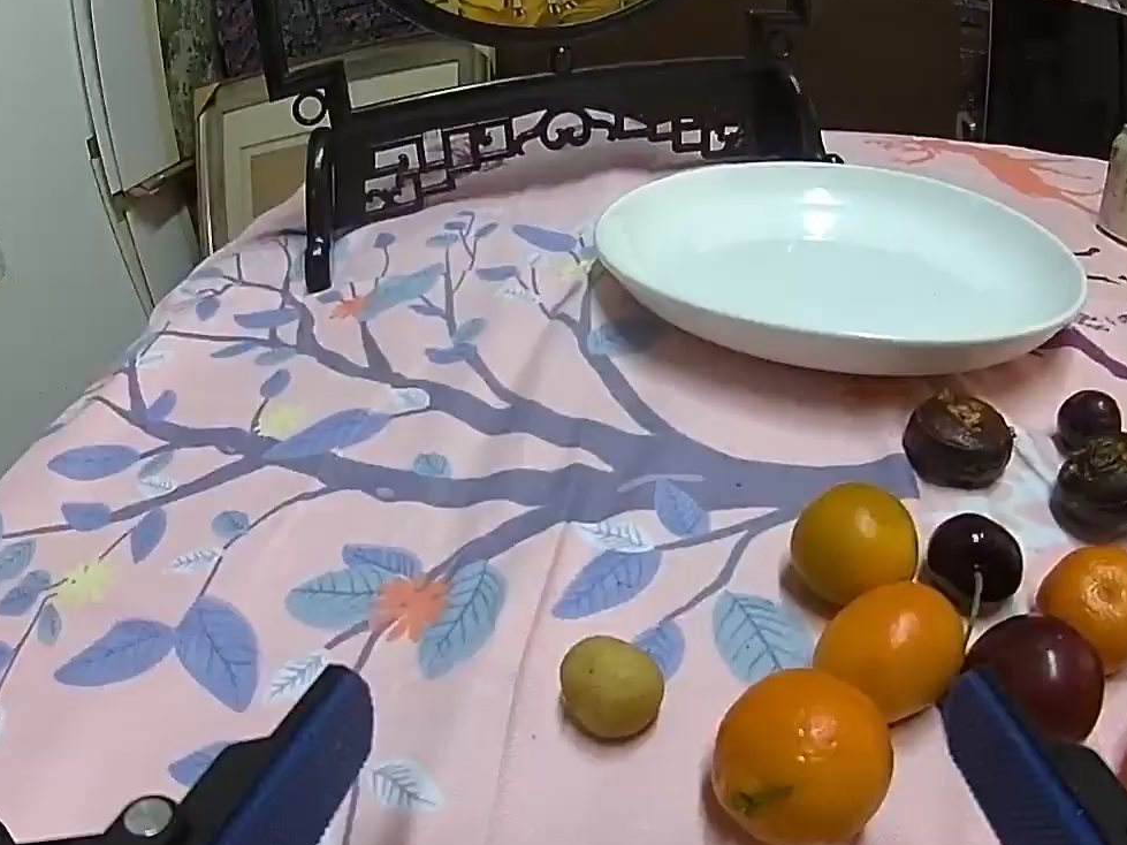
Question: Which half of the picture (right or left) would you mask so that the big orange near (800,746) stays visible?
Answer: left

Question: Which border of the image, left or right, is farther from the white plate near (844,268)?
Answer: left

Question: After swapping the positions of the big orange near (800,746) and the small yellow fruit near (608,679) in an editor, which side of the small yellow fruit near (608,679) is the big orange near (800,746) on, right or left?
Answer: left

